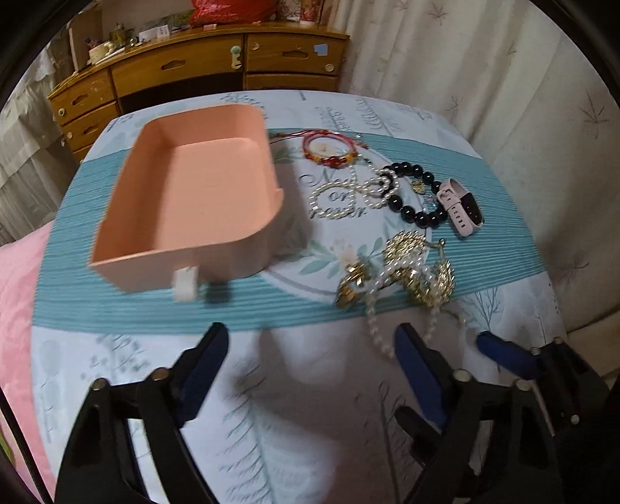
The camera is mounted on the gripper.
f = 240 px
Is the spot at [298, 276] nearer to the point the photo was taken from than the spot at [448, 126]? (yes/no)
Yes.

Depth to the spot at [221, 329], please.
0.105 m.

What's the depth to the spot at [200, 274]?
0.146 m.

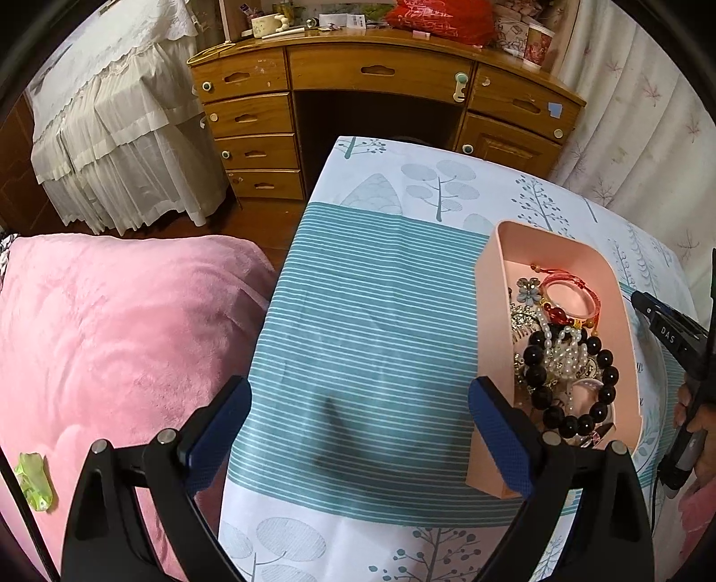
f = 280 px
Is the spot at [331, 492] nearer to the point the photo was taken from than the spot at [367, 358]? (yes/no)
Yes.

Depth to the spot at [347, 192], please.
0.242 m.

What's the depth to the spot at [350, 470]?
0.144 m.

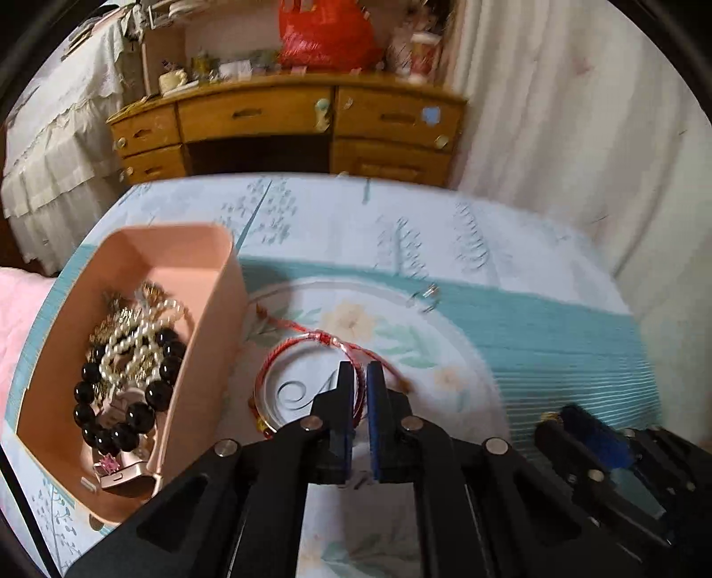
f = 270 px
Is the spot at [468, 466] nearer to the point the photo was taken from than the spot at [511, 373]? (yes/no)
Yes.

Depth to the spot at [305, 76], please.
0.533 m.

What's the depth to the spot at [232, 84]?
0.514 m.

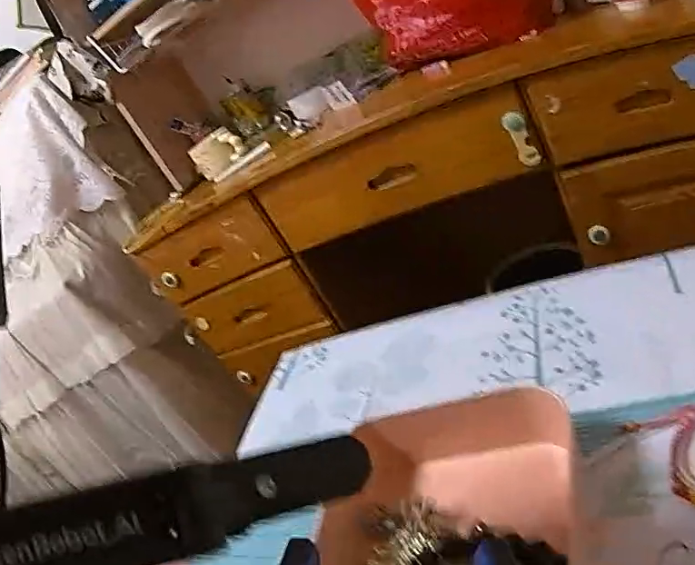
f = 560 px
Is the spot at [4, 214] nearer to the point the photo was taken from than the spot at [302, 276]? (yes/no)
No.

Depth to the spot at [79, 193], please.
1.224 m.

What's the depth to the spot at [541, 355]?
0.343 m.

